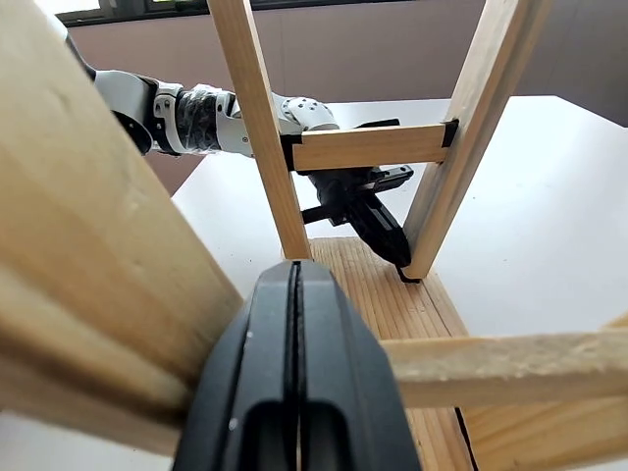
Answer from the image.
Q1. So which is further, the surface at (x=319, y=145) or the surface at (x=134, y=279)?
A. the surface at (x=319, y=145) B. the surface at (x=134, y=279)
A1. A

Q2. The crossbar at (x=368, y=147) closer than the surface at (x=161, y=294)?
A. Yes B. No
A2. B

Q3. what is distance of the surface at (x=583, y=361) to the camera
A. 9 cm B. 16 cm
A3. A

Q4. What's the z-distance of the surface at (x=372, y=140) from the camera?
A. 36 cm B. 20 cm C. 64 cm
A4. B

